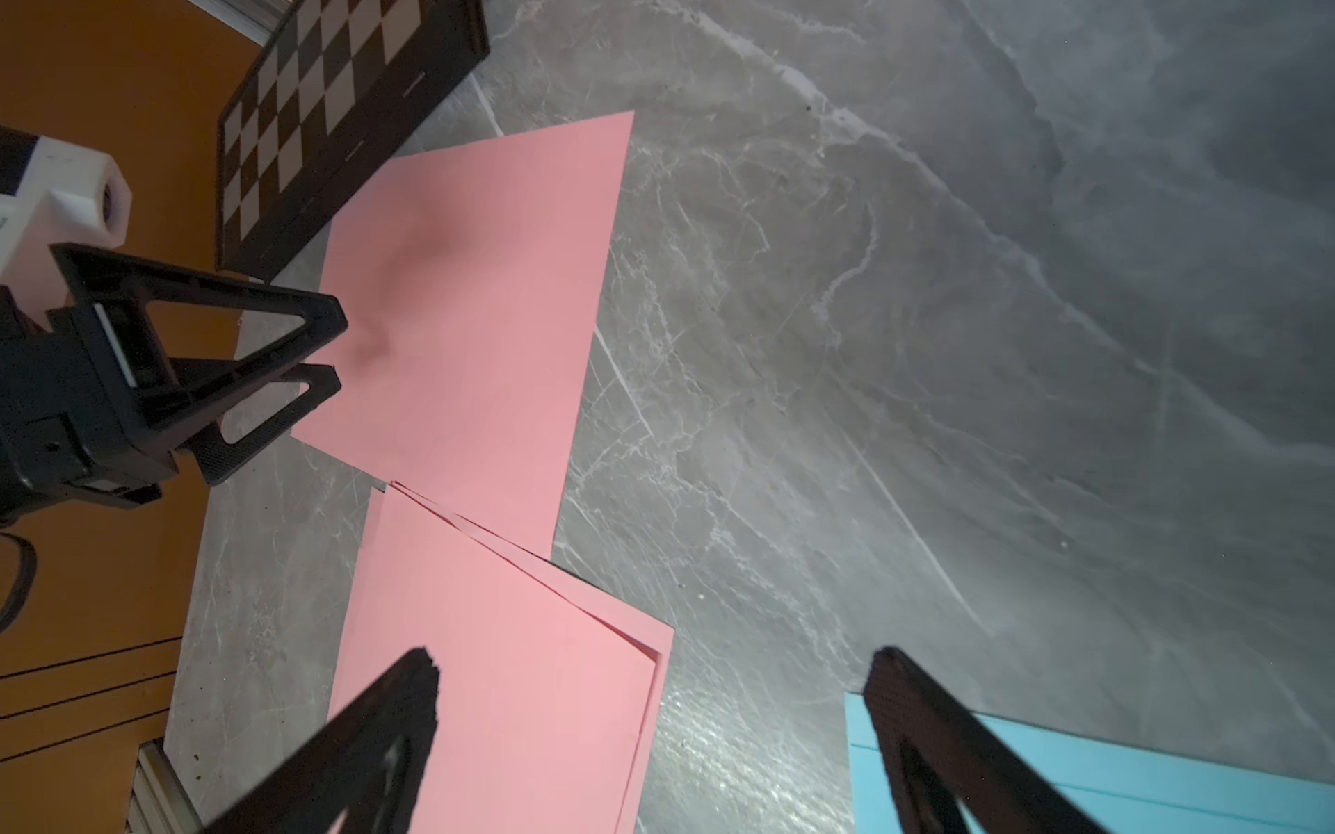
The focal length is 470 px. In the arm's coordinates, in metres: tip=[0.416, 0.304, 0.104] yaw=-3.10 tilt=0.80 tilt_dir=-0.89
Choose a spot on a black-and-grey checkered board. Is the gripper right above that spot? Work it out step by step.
Black-and-grey checkered board: pixel (340, 39)
Spot straight below the gripper: (784, 592)
Error right in the picture ≈ -0.288 m
Error up in the picture ≈ 0.322 m
Picture right, in the arm's axes = (cos(yaw), sin(yaw)) = (cos(-3.10), sin(-3.10)) = (-0.999, -0.042)
Picture up, in the arm's axes = (-sin(yaw), cos(yaw)) = (0.042, -0.999)
Move = error right · picture right + error up · picture up = -0.288 · (-0.999, -0.042) + 0.322 · (0.042, -0.999) = (0.301, -0.310) m
Target = tip + move = (0.416, 0.304) + (0.301, -0.310) = (0.717, -0.006) m
Length of the move = √(0.301² + (-0.310)²) = 0.432 m
Lined up (within 0.02 m)? 0.432 ≥ 0.02, so no
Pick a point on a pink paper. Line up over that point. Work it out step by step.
Pink paper: pixel (466, 262)
Spot straight below the gripper: (784, 592)
Error right in the picture ≈ -0.189 m
Error up in the picture ≈ 0.161 m
Picture right, in the arm's axes = (cos(yaw), sin(yaw)) = (cos(-3.10), sin(-3.10)) = (-0.999, -0.042)
Picture up, in the arm's axes = (-sin(yaw), cos(yaw)) = (0.042, -0.999)
Move = error right · picture right + error up · picture up = -0.189 · (-0.999, -0.042) + 0.161 · (0.042, -0.999) = (0.196, -0.153) m
Target = tip + move = (0.416, 0.304) + (0.196, -0.153) = (0.612, 0.151) m
Length of the move = √(0.196² + (-0.153)²) = 0.249 m
Lined up before the move (within 0.02 m)? 0.249 ≥ 0.02, so no
